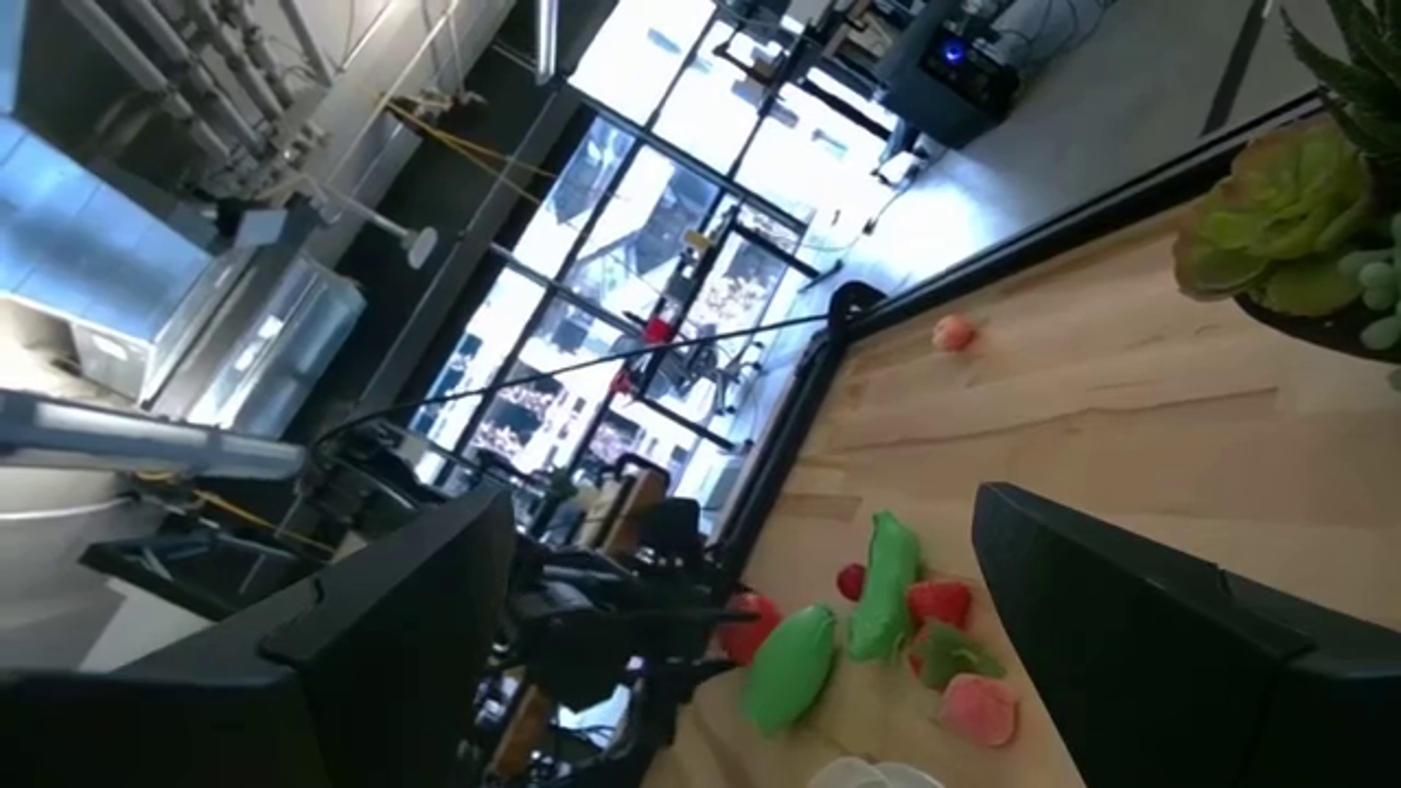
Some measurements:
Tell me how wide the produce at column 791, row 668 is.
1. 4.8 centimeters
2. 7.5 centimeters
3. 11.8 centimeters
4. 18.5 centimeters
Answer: 1
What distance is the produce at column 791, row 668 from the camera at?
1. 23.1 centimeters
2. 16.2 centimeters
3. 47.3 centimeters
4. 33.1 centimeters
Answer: 3
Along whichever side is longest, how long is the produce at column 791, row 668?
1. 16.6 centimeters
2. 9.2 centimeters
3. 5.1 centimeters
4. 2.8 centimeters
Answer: 2
